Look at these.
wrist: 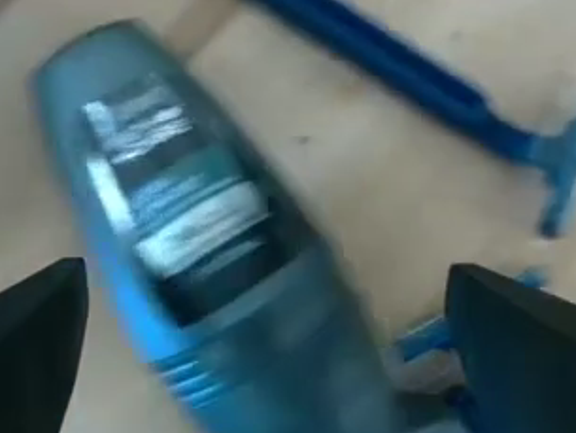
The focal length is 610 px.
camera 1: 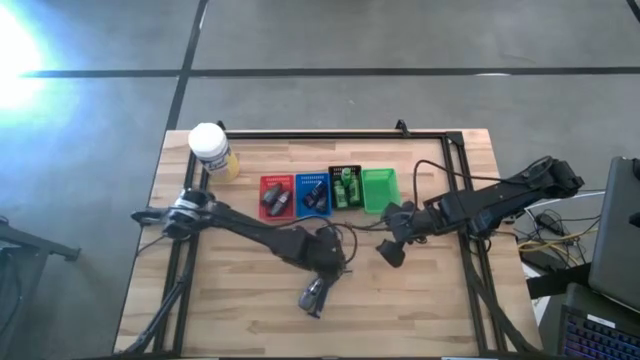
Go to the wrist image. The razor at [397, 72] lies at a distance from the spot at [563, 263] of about 6.9 cm.
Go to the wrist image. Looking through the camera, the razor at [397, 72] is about 15.8 cm away.
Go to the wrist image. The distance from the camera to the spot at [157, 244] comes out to 12.1 cm.
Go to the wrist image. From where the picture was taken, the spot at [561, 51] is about 17.2 cm away.
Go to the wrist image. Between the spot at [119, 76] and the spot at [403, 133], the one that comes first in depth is the spot at [119, 76].
